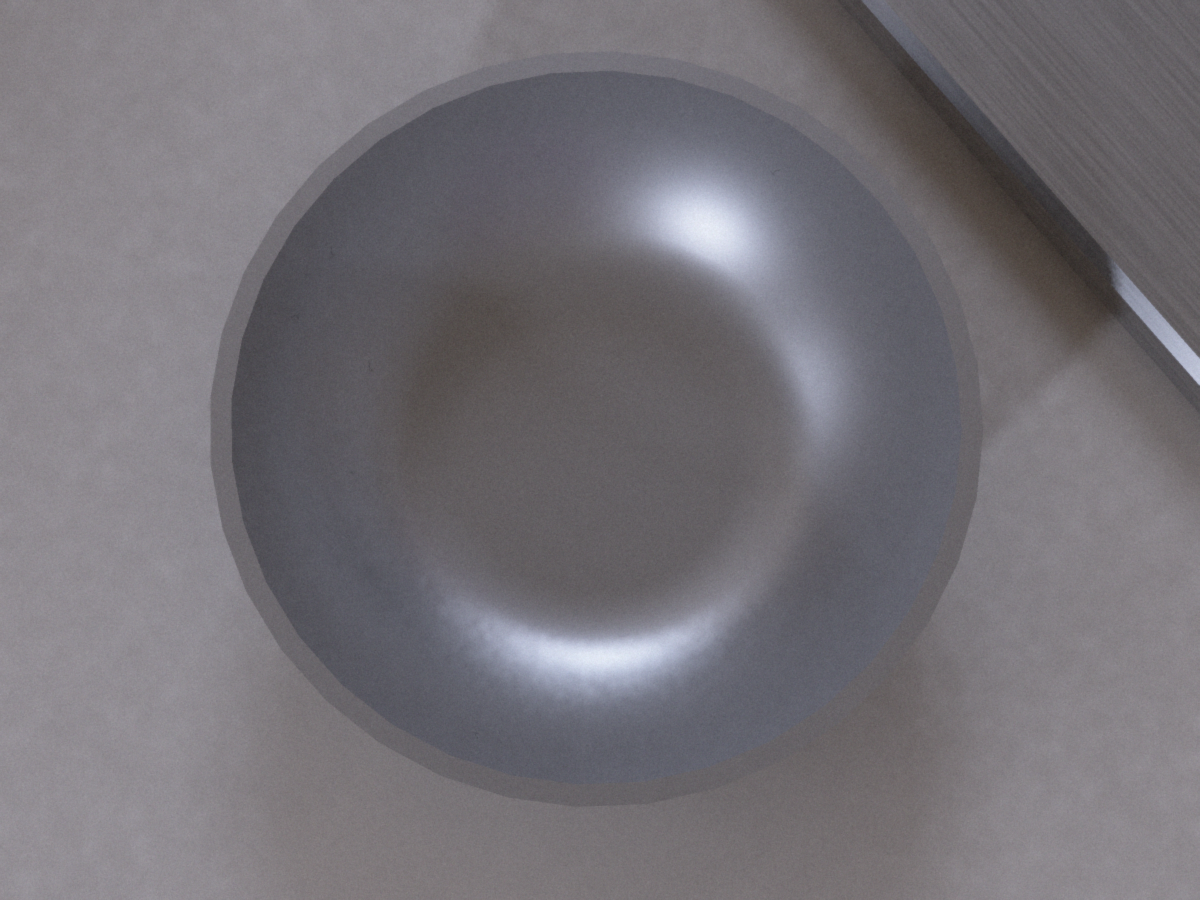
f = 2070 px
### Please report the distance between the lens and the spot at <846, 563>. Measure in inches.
approximately 11.9 inches

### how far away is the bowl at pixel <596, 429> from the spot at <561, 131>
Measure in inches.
approximately 1.8 inches

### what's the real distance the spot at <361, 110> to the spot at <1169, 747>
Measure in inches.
approximately 6.3 inches

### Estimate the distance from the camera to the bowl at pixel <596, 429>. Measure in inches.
approximately 12.5 inches

